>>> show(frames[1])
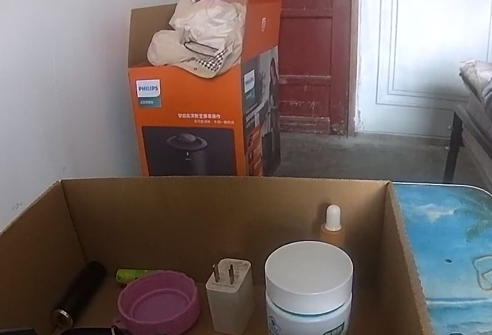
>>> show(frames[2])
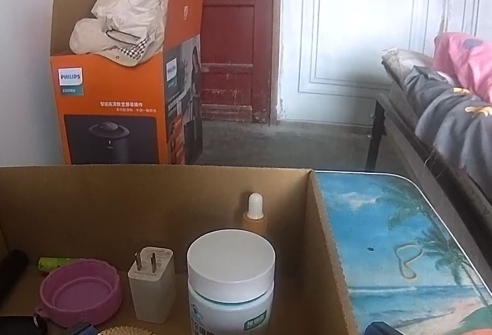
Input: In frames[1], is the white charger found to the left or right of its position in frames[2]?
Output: right
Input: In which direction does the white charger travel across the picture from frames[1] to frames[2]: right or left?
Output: left
